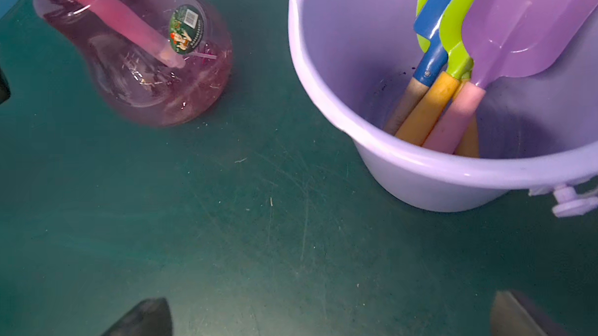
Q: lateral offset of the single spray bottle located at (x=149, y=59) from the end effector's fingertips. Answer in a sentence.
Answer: The left/right gap between the gripper fingers and the single spray bottle located at (x=149, y=59) measures 16.7cm left.
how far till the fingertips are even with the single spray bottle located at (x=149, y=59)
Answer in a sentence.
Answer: The forward offset of the single spray bottle located at (x=149, y=59) from the gripper's fingertips along the gripper's axis is 25.4cm.
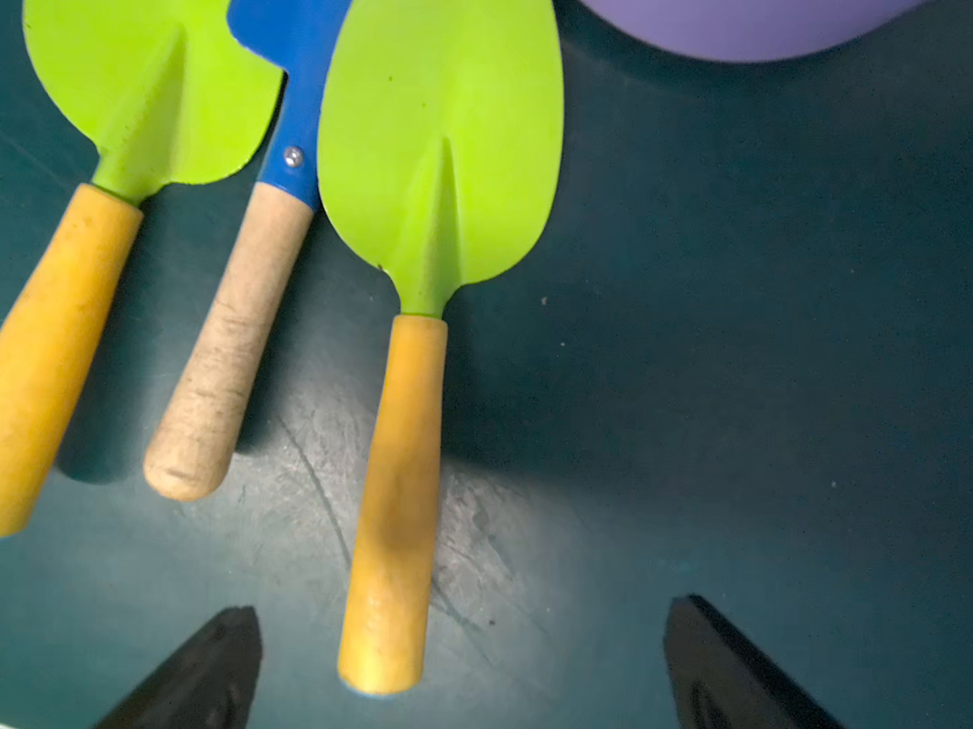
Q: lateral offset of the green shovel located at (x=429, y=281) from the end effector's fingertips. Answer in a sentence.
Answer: The left/right gap between the gripper fingers and the green shovel located at (x=429, y=281) measures 0.9cm left.
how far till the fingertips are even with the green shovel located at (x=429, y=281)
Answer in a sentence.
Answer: The forward offset of the green shovel located at (x=429, y=281) from the gripper's fingertips along the gripper's axis is 7.8cm.
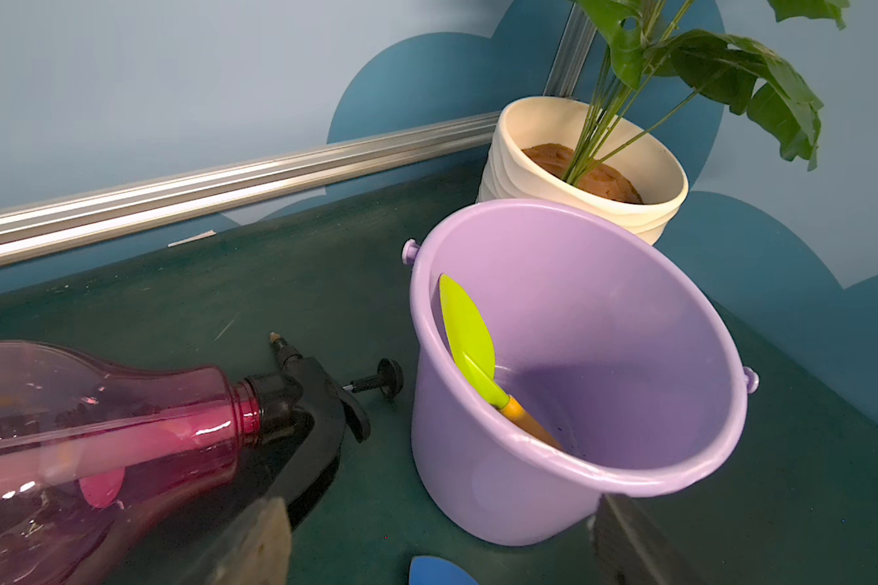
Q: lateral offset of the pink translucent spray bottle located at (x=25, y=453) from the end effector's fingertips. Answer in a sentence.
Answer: The left/right gap between the gripper fingers and the pink translucent spray bottle located at (x=25, y=453) measures 19.8cm left.
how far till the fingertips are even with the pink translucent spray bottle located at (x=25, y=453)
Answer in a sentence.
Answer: The forward offset of the pink translucent spray bottle located at (x=25, y=453) from the gripper's fingertips along the gripper's axis is 8.4cm.
